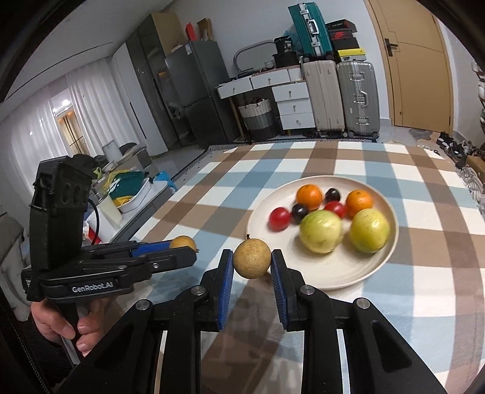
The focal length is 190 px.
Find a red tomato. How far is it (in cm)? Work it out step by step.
Position in the image: (280, 218)
Edge pixels: (270, 228), (288, 210)
Apparent size = sqrt((288 - 270)^2 + (228 - 210)^2) = 25 px
Physical size ≈ 3.8 cm
Depth = focal length * physical size / apparent size = 190 * 3.8 / 25 = 28.9 cm
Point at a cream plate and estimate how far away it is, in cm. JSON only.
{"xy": [339, 268], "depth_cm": 20.9}
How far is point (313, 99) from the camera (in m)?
1.768
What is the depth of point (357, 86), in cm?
137.5
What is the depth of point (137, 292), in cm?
26.4
